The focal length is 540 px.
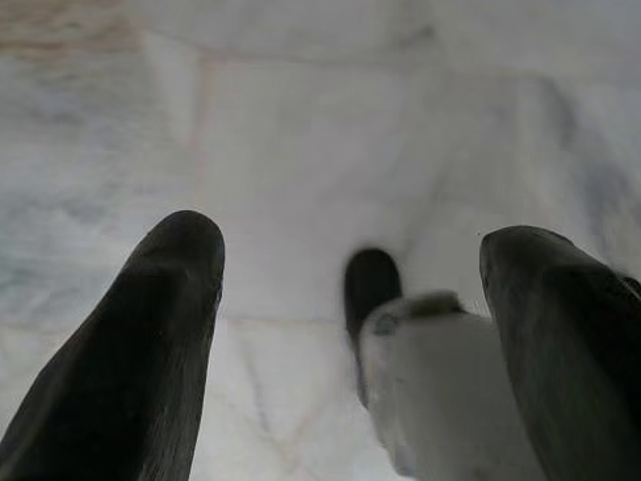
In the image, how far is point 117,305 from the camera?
0.225 ft

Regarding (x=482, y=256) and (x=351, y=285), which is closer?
(x=482, y=256)

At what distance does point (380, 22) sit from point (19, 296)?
0.545 metres

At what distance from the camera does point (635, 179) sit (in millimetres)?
634

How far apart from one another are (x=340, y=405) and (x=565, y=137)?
0.417m

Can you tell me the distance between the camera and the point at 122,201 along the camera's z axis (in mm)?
635

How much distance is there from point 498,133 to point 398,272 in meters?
0.204

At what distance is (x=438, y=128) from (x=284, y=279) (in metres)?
0.255

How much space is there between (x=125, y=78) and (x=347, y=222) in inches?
12.48

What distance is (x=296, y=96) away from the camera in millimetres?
623

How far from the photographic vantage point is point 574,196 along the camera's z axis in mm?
634

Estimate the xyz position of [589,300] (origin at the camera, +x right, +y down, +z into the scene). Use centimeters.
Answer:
(3.6, 0.8, 7.1)

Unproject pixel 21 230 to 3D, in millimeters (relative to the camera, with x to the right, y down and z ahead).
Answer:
(-362, -12, 640)

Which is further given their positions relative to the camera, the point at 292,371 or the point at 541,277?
the point at 292,371

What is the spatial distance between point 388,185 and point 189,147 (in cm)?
24.0

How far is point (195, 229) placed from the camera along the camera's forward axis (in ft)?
0.308

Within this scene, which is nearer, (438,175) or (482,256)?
(482,256)

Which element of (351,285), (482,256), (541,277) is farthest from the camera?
(351,285)

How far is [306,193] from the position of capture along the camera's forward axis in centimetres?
63.1

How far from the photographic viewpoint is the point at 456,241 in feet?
2.085

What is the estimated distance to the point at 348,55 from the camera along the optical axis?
621 millimetres

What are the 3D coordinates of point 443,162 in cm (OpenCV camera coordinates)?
(14.5, -9.3, 63.0)

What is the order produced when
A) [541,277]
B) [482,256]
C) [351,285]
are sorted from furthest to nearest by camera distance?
[351,285] → [482,256] → [541,277]
